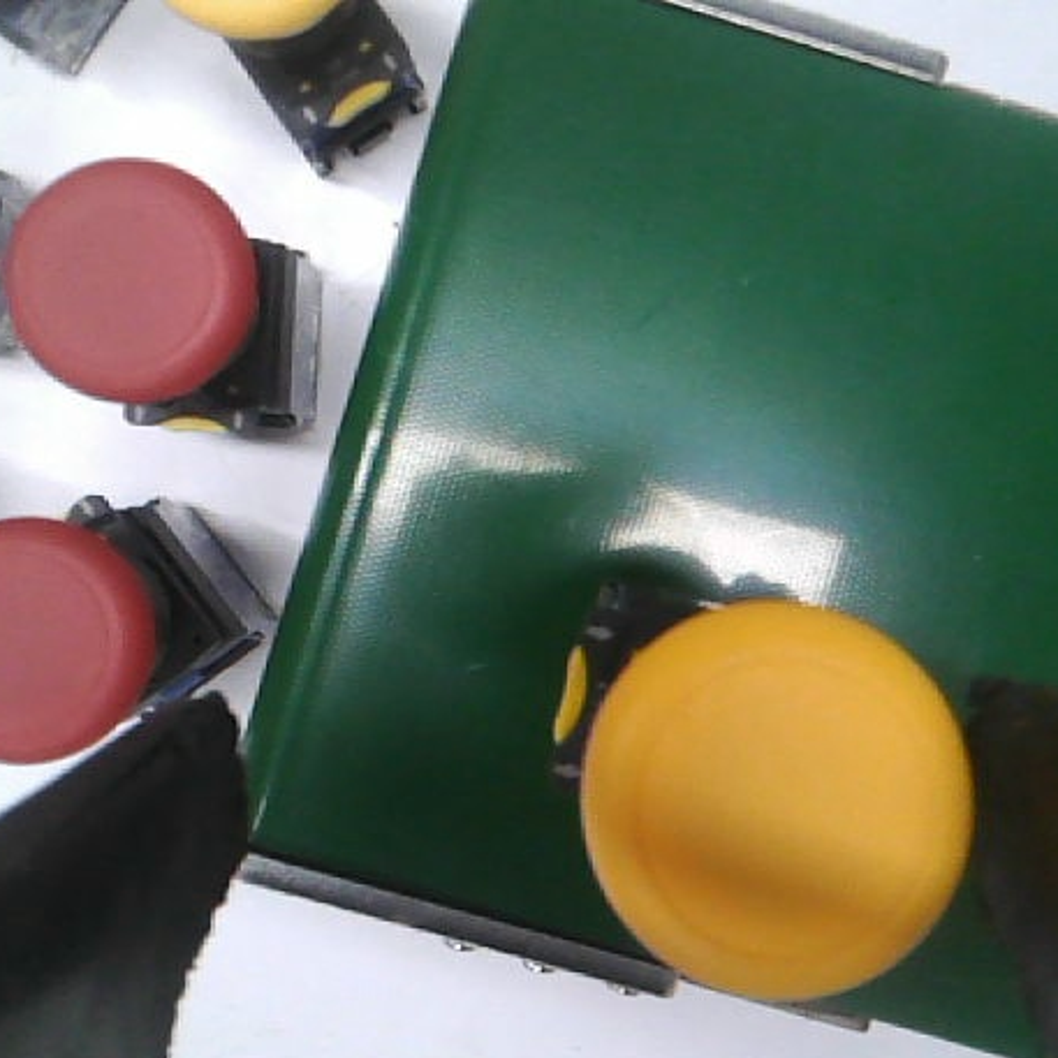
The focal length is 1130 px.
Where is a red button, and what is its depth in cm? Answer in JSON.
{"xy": [26, 623], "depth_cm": 17.6}
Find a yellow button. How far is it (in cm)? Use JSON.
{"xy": [776, 799], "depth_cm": 10.7}
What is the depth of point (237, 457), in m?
0.253
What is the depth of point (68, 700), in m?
0.176
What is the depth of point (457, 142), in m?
0.186
